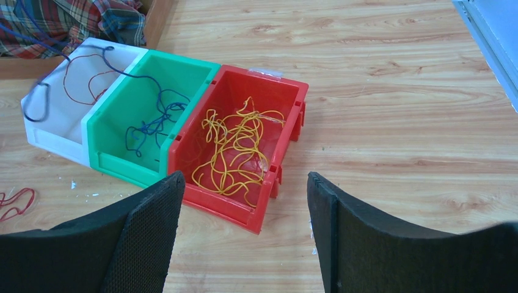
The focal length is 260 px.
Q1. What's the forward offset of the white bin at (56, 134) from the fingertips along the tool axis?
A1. 0.185 meters

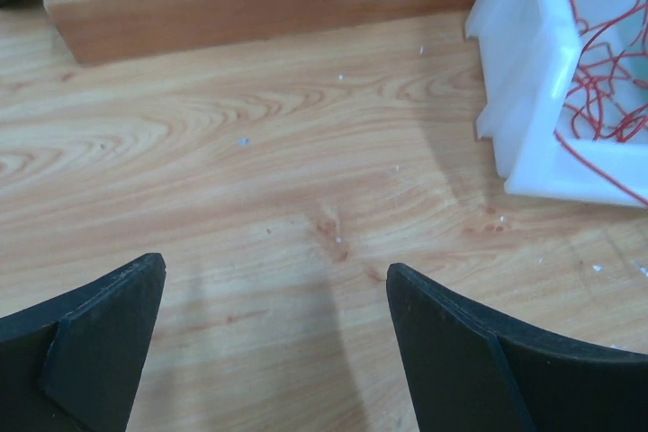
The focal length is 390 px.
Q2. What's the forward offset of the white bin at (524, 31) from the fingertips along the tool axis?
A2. 0.127 meters

